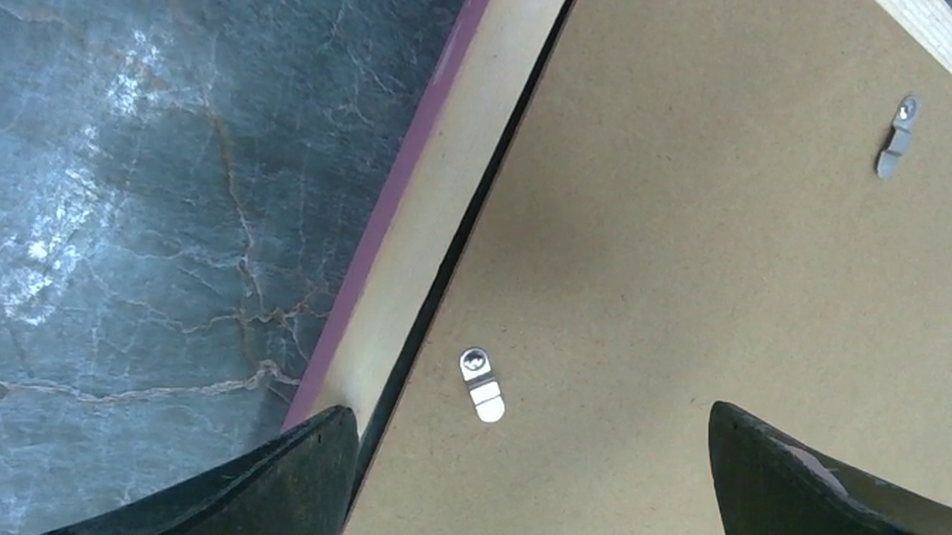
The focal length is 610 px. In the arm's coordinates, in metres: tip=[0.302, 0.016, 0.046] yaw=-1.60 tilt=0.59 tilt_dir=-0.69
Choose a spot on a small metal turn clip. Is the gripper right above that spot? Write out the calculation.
Small metal turn clip: pixel (908, 109)
Where the gripper would land: (495, 375)
Error right in the image ≈ 0.136 m
Error up in the image ≈ 0.066 m
Image right, in the arm's axes = (cos(yaw), sin(yaw)) = (cos(-1.60), sin(-1.60)) = (-0.029, -1.000)
Image up, in the arm's axes = (-sin(yaw), cos(yaw)) = (1.000, -0.029)
Move = error right × image right + error up × image up = 0.136 × (-0.029, -1.000) + 0.066 × (1.000, -0.029) = (0.062, -0.138) m
Target = tip + move = (0.302, 0.016) + (0.062, -0.138) = (0.364, -0.122) m
Length of the move = √(0.062² + (-0.138)²) = 0.151 m
Lined up (within 0.02 m)? 0.151 ≥ 0.02, so no
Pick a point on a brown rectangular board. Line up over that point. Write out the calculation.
Brown rectangular board: pixel (700, 265)
Where the gripper would land: (495, 375)
Error right in the image ≈ 0.064 m
Error up in the image ≈ 0.024 m
Image right, in the arm's axes = (cos(yaw), sin(yaw)) = (cos(-1.60), sin(-1.60)) = (-0.029, -1.000)
Image up, in the arm's axes = (-sin(yaw), cos(yaw)) = (1.000, -0.029)
Move = error right × image right + error up × image up = 0.064 × (-0.029, -1.000) + 0.024 × (1.000, -0.029) = (0.022, -0.065) m
Target = tip + move = (0.302, 0.016) + (0.022, -0.065) = (0.324, -0.049) m
Length of the move = √(0.022² + (-0.065)²) = 0.069 m
Lined up before moving (within 0.02 m)? 0.069 ≥ 0.02, so no
